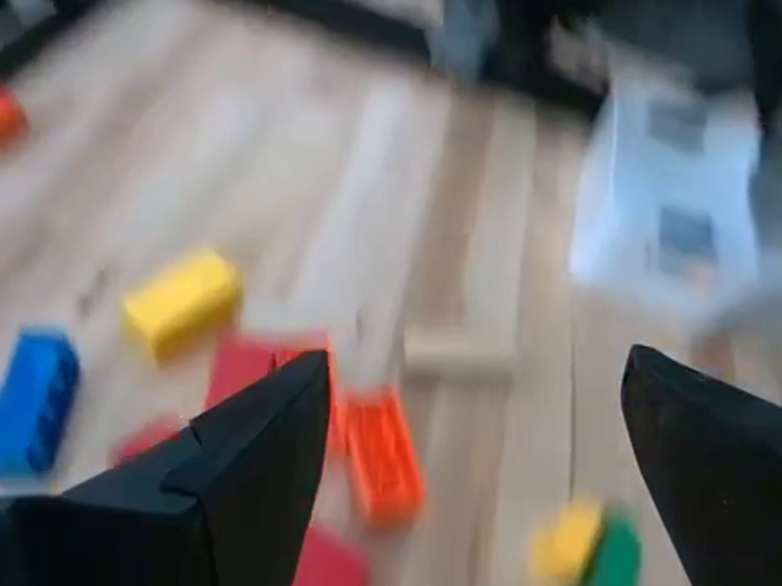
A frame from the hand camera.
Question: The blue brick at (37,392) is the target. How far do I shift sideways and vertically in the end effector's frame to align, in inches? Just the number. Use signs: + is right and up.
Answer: [-7.3, -3.4]

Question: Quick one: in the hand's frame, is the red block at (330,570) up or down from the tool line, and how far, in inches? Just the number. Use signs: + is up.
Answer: -6.1

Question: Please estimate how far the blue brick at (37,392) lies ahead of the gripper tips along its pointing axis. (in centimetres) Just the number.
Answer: 13.9

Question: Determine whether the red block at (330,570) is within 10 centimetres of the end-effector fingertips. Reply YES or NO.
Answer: NO.

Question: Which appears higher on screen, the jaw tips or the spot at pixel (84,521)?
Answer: The jaw tips.

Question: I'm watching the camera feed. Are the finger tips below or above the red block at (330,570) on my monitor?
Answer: Above.

